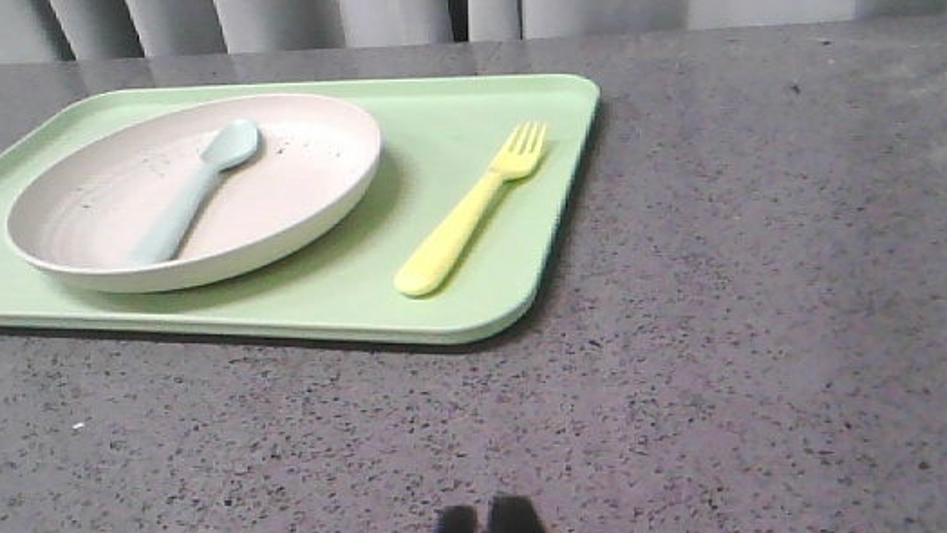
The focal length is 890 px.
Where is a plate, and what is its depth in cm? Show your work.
Position in the image: (76, 224)
Edge pixels: (11, 246), (379, 146)
Span in the image = sqrt((379 - 11)**2 + (246 - 146)**2) = 381 px
Real span ~ 18.8 cm
Distance = focal length * real span / span in the image = 890 * 18.8 / 381 = 43.9 cm
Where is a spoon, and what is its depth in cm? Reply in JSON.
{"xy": [232, 147], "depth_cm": 53.0}
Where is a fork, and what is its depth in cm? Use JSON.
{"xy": [429, 266], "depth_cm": 40.6}
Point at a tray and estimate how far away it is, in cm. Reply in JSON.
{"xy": [445, 125], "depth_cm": 54.6}
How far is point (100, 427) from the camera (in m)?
0.361
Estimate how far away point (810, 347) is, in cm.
34.0
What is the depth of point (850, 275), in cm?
37.3
